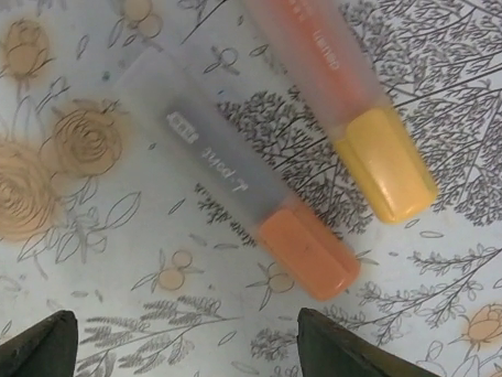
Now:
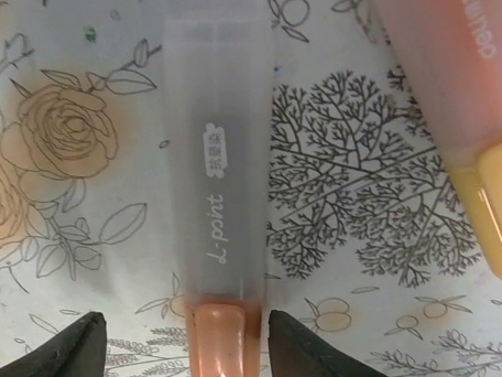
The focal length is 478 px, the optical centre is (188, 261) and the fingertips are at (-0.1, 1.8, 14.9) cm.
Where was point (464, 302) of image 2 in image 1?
[370, 256]
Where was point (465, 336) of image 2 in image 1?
[378, 287]
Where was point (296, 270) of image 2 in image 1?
[249, 239]
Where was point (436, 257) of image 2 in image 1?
[343, 219]
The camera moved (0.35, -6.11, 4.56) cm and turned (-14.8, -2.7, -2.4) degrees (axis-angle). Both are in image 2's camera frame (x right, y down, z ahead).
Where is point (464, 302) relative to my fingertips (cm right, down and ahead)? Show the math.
Match in image 1: (370, 256)
Lens distortion: small
With the camera's turn undone = (370, 256) rotated by (14.8, 2.7, 2.4) degrees = (406, 137)
Parallax in y = 137 − 302 = -165 px
Pixels from centre = 137 − 261 = -124 px
Depth = (focal length × move down − pixels from centre × move ahead) / parallax = (478 × (-6.11) − (-124) × 4.56) / (-165) = (-2920.58 − (-565.44)) / (-165) = -2355.14 / (-165) = 14.3 cm
Right of the camera = (x − centre x) × depth / focal length = (464 − 188) × 14.3 / 478 = 8.3 cm
Down from the camera = (y − centre y) × depth / focal length = (302 − 261) × 14.3 / 478 = 1.2 cm
From the fingertips = (right, down, depth) − fingertips = (8.3, 1.2, 14.3) − (-0.1, 1.8, 14.9) = (8.4, -0.6, -0.6) cm
Between the fingers? no
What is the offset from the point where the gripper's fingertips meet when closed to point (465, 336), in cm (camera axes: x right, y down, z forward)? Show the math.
Match in image 1: (378, 287)
Lens distortion: small
With the camera's turn undone = (378, 287) rotated by (14.8, 2.7, 2.4) degrees = (410, 170)
Parallax in y = 170 − 336 = -166 px
Pixels from centre = 170 − 261 = -91 px
Depth = (focal length × move down − pixels from centre × move ahead) / parallax = (478 × (-6.11) − (-91) × 4.56) / (-166) = (-2920.58 − (-414.96)) / (-166) = -2505.62 / (-166) = 15.1 cm
Right of the camera = (x − centre x) × depth / focal length = (465 − 188) × 15.1 / 478 = 8.8 cm
Down from the camera = (y − centre y) × depth / focal length = (336 − 261) × 15.1 / 478 = 2.4 cm
From the fingertips = (right, down, depth) − fingertips = (8.8, 2.4, 15.1) − (-0.1, 1.8, 14.9) = (8.9, 0.6, 0.2) cm
Between the fingers? no
